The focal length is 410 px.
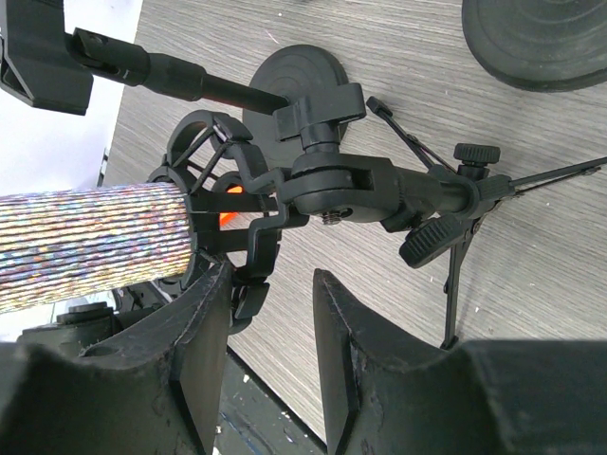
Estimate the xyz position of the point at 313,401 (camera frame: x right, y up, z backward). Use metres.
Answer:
(0.008, -0.150, -0.353)

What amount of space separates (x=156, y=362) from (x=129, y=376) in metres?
0.01

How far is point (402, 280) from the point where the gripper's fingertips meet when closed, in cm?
17.6

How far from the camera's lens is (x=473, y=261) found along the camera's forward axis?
0.895 ft

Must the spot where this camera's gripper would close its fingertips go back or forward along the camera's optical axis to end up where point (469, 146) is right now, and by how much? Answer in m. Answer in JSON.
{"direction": "forward", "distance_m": 0.062}

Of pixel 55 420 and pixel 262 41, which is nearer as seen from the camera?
pixel 55 420

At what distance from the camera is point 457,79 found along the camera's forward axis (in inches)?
10.86

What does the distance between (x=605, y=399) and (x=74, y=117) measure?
66.4 cm

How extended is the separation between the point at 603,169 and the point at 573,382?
247mm

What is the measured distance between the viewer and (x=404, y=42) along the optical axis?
29.7 cm

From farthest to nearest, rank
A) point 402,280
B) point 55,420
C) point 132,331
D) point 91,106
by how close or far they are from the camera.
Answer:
1. point 91,106
2. point 402,280
3. point 132,331
4. point 55,420

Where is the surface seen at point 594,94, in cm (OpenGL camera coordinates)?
(16.0, 7.3, -23.4)

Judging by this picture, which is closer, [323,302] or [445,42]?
[323,302]

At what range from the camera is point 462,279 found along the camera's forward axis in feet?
0.91

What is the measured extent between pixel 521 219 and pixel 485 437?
254mm

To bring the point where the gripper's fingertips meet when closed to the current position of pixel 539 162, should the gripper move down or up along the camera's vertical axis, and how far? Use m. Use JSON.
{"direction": "up", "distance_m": 0.056}

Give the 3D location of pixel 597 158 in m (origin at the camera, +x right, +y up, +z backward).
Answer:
(0.161, 0.038, -0.233)

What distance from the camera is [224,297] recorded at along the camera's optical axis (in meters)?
0.12

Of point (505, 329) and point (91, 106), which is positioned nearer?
point (505, 329)

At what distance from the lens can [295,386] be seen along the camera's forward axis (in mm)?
364

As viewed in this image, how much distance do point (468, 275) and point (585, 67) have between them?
13.3 centimetres

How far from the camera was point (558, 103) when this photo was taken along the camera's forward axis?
24.3cm

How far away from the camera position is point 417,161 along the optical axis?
294mm

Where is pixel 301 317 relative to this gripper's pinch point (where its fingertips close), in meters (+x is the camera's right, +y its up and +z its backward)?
(0.009, -0.061, -0.210)

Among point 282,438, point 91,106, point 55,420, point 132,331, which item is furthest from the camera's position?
point 91,106

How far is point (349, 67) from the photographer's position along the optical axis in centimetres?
32.5

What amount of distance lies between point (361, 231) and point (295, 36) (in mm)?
180
